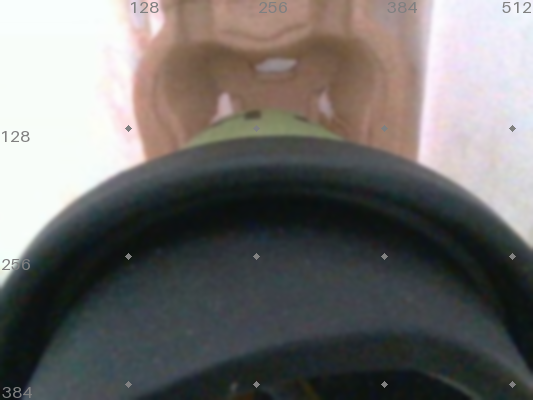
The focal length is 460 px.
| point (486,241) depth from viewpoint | 62mm. |
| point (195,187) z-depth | 60mm. |
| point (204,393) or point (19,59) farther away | Point (19,59). |
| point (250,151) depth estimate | 62mm. |
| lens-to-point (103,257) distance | 65mm. |
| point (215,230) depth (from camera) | 62mm. |
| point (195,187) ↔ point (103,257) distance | 17mm. |
